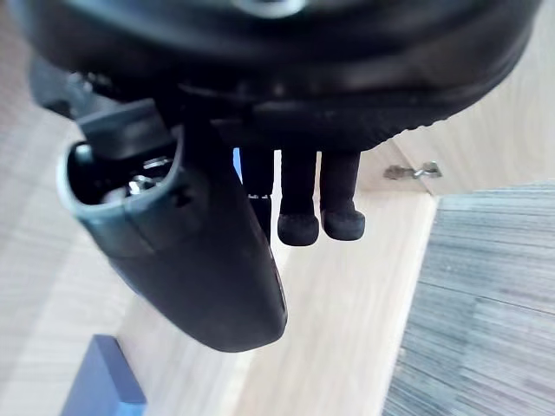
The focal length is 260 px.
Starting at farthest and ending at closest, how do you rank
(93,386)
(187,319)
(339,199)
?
(93,386)
(339,199)
(187,319)

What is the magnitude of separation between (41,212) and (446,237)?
0.794 m

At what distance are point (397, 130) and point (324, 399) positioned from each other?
0.689 m

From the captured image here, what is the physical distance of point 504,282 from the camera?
0.495 metres

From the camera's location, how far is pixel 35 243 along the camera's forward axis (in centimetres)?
44.3

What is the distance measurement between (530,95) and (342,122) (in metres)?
0.402

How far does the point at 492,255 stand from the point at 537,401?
0.249m

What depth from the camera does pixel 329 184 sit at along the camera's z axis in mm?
127

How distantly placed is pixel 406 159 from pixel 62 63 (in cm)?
53.7

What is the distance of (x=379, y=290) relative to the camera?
1.958ft

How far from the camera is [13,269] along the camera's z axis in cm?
42.9

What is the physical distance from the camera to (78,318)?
0.493 meters

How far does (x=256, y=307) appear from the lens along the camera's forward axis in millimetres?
78

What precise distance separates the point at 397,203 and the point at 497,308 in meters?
0.279

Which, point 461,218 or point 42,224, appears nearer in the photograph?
point 42,224

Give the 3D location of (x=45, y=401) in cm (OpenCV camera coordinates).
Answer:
(-44.1, 35.7, 47.0)

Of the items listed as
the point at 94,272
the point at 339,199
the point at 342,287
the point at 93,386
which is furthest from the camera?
the point at 342,287

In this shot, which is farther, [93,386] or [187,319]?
[93,386]

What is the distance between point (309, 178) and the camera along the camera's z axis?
0.410 feet

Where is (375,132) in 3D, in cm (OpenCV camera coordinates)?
(2.5, -2.1, 7.0)

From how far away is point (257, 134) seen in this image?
0.065 m

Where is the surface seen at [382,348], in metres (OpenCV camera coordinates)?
(0.211, 0.293, 0.552)

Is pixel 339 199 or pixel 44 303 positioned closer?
pixel 339 199
